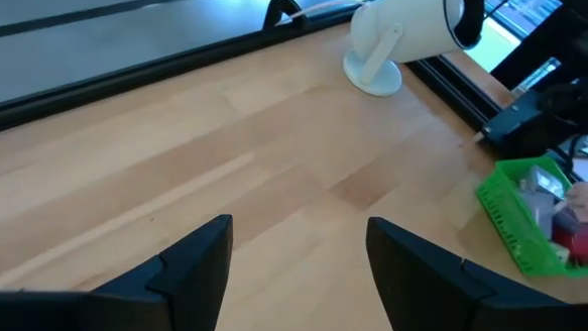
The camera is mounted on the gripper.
[request] To get my fingers lined up with the basket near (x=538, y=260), which way and how far do I move sideways (centimetres)?
[reply] right by 31.8
[request] Quick one: in the hand's frame, is the basket up or down from the tool line, and how far (centimetres)?
[reply] down by 18.0
[request] how far forward must the claw go to be level with the basket
In centimetres, please. Digits only.
[reply] 23.9
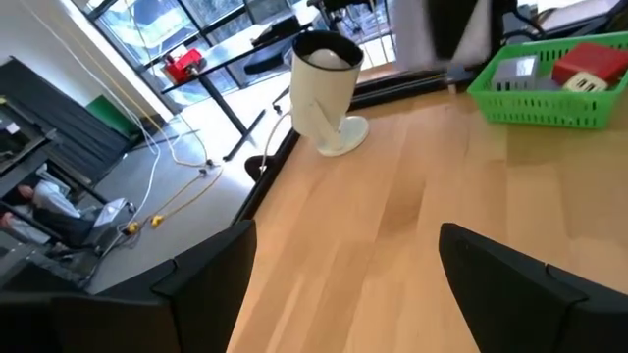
[request] To get my fingers lined up with the red block near (x=596, y=59), which way and how far do I move sideways (centimetres)?
[reply] right by 29.7
[request] Quick one: in the hand's frame, is the green basket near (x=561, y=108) up or down from the tool line, and how far (centimetres)?
[reply] up by 1.1
[request] how far forward must the claw go to be level with the red block near (x=596, y=59)
In centimetres, please. Digits only.
[reply] 27.6
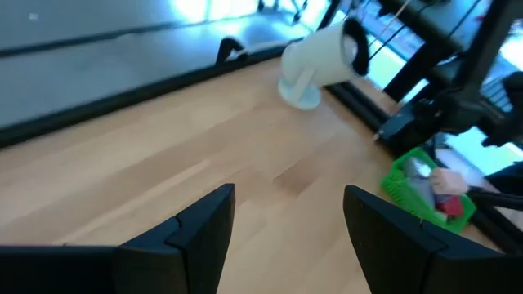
[request] To get my fingers lined up with the basket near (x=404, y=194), which way and how far do I move sideways (centimetres)?
[reply] right by 24.4
[request] how far forward must the claw go to be level with the basket
In centimetres, please. Digits only.
[reply] 32.7
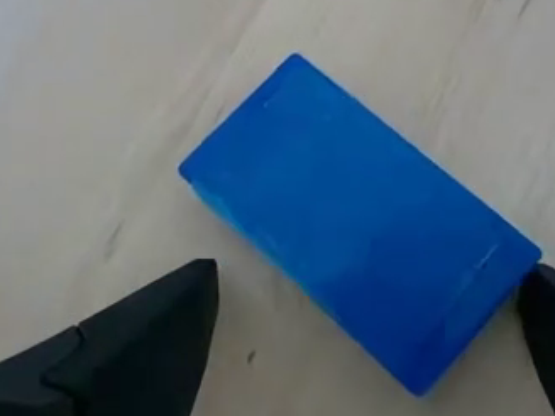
[request] To get my fingers lined up with the blue block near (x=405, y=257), which way and how far do I move sideways (centimetres)?
[reply] right by 0.6
